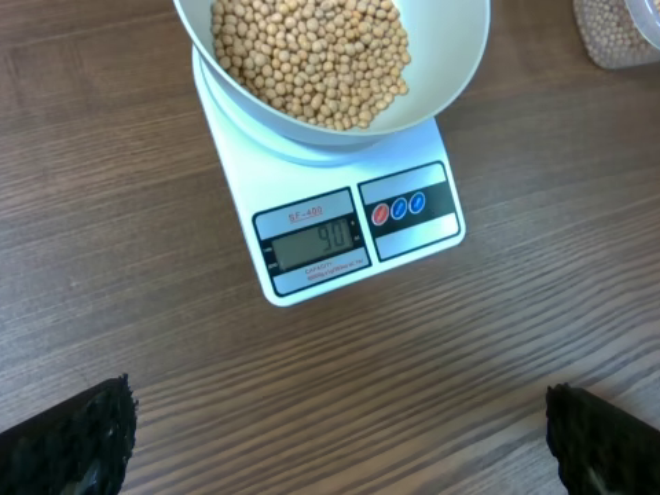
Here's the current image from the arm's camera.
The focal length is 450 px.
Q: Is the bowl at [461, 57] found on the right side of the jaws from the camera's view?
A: yes
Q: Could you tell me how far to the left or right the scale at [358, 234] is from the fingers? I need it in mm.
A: 4 millimetres right
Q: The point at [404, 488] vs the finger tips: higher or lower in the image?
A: lower
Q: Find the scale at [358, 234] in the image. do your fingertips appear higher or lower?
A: lower
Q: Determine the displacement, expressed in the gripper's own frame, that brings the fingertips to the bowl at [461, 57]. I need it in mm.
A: 62 millimetres right, 59 millimetres up and 201 millimetres forward
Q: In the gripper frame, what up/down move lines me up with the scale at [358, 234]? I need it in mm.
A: 51 millimetres down
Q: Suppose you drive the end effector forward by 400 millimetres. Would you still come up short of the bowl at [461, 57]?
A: no
